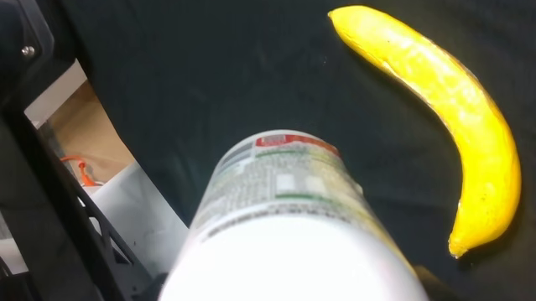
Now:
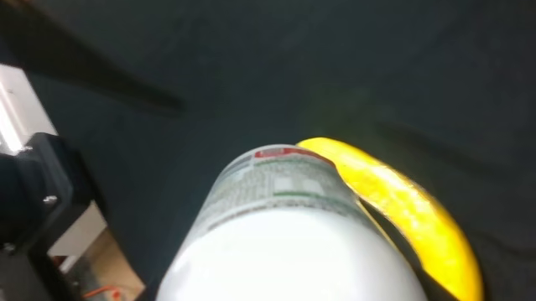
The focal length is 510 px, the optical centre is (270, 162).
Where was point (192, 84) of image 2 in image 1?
out of view
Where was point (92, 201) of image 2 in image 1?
[77, 59]
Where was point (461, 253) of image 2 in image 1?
[508, 151]
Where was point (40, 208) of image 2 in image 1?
[17, 60]
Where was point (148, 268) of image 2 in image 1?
[140, 139]
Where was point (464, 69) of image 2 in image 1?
out of view
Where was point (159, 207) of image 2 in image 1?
[156, 73]
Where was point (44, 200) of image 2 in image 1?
[22, 52]
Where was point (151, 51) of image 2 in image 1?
out of view
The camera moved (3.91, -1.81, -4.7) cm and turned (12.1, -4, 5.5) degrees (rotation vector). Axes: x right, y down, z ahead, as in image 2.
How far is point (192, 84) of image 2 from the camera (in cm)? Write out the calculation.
Match in image 1: out of view, so can't triangulate
Depth ≈ 50.1 cm
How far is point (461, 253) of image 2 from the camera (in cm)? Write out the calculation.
Match in image 1: (508, 151)
Lens distortion: small
With the camera's turn undone = (508, 151) rotated by (-12.1, 4, -5.5) degrees = (560, 235)
Shift in x = 560 − 461 = 99 px
Pixels from centre = 560 − 270 = 290 px
Depth = (focal length × move right − pixels from centre × move ahead) / shift = (510 × 3.91 − 290 × (-4.7)) / 99 = (1994.1 − (-1363)) / 99 = 3357.1 / 99 = 33.9 cm
